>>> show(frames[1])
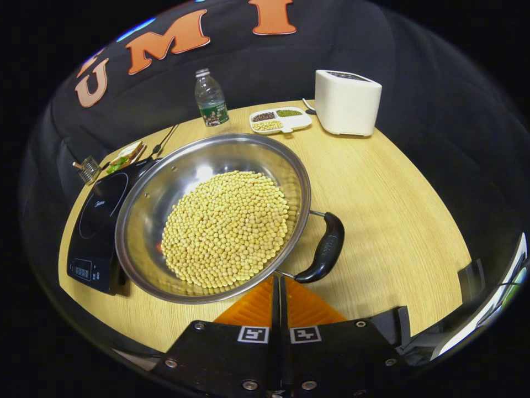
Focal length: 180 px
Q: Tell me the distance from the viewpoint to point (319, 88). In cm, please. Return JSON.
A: {"estimate_cm": 35.5}
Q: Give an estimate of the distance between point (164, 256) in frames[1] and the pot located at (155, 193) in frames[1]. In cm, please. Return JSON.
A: {"estimate_cm": 11.6}
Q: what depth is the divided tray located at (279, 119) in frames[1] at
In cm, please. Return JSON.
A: {"estimate_cm": 42.1}
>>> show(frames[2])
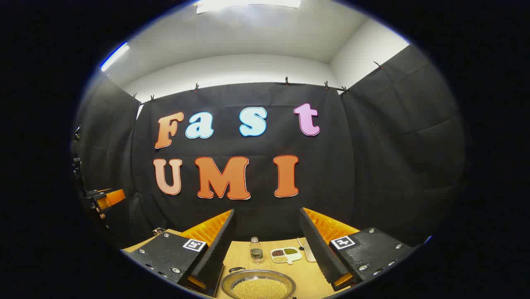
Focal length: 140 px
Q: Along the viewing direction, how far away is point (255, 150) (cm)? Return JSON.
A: {"estimate_cm": 85.5}
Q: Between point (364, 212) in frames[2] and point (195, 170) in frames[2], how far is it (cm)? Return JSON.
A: {"estimate_cm": 124.3}
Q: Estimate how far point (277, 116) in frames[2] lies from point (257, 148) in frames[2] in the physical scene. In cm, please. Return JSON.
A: {"estimate_cm": 30.2}
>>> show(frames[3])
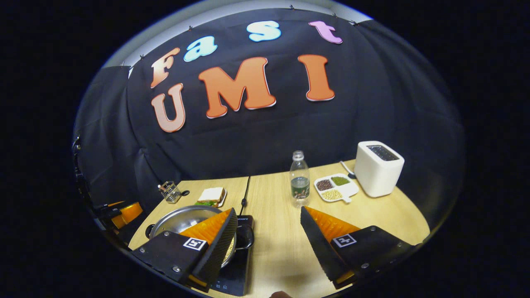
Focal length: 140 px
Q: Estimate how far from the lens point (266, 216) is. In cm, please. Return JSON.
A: {"estimate_cm": 40.7}
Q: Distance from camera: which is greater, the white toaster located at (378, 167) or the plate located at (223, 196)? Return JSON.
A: {"estimate": "plate"}
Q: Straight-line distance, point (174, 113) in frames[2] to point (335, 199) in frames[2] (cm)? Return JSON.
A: {"estimate_cm": 144.0}
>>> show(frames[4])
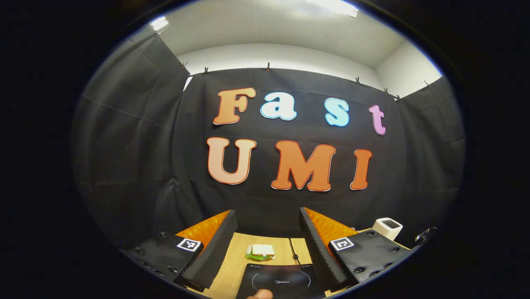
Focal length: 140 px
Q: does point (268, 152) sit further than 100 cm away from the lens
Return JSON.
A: {"estimate": false}
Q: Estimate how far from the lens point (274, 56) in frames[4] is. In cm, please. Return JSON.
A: {"estimate_cm": 102.8}
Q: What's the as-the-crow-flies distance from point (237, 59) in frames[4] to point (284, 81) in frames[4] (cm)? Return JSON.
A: {"estimate_cm": 71.6}
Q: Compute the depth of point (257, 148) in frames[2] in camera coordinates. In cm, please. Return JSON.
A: {"estimate_cm": 85.9}
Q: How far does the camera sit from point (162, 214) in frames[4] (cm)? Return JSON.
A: {"estimate_cm": 53.2}
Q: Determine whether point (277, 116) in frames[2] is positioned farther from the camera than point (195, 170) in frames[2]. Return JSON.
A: {"estimate": true}
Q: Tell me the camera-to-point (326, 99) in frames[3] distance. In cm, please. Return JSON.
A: {"estimate_cm": 58.3}
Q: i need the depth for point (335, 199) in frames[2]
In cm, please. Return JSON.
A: {"estimate_cm": 81.7}
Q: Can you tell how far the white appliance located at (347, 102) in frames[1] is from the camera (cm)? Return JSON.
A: {"estimate_cm": 28.1}
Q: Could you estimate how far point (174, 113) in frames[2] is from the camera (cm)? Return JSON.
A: {"estimate_cm": 82.2}
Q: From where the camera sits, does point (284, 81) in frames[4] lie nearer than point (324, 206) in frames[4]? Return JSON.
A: {"estimate": false}
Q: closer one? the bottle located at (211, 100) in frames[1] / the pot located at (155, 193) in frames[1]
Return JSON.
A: {"estimate": "pot"}
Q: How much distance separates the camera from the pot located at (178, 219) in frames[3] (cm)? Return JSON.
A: {"estimate_cm": 29.7}
